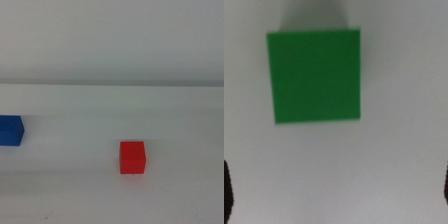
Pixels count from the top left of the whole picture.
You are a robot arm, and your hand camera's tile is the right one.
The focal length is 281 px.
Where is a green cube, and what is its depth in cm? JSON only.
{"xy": [314, 76], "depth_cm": 15.5}
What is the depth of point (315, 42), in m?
0.151
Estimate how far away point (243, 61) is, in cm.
20.3
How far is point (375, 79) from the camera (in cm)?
21.1
